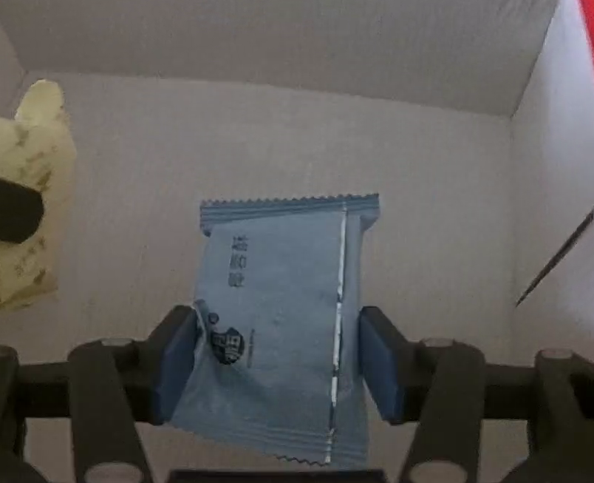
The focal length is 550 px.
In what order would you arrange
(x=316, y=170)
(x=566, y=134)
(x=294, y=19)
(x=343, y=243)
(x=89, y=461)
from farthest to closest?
(x=316, y=170) → (x=294, y=19) → (x=566, y=134) → (x=343, y=243) → (x=89, y=461)

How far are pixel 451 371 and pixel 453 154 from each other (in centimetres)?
18.1

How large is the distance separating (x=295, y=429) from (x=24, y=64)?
0.260 metres

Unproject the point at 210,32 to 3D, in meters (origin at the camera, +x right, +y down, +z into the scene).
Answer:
(-0.040, -0.097, 0.243)

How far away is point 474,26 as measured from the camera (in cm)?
21.3

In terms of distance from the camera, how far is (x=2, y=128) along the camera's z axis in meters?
0.154

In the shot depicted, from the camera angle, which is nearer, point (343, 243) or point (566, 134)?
point (343, 243)

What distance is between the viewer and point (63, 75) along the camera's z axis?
280mm

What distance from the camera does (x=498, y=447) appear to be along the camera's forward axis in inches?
7.19

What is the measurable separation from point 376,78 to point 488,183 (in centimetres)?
7.3

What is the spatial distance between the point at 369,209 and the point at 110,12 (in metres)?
0.173

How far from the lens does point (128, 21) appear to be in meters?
0.242

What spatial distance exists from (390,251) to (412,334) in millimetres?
37

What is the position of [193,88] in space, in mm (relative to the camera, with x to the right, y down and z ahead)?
(-53, -78, 271)

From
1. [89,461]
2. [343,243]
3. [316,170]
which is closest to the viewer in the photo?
[89,461]

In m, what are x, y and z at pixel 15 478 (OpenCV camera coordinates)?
(-0.032, 0.028, 0.054)

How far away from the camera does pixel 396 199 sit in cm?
24.2

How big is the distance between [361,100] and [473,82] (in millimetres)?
56

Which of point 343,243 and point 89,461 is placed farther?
point 343,243

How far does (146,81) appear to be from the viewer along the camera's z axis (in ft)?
0.901

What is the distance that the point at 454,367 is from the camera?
0.291ft

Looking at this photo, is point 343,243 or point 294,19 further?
point 294,19

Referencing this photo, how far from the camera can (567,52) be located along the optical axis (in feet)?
0.571
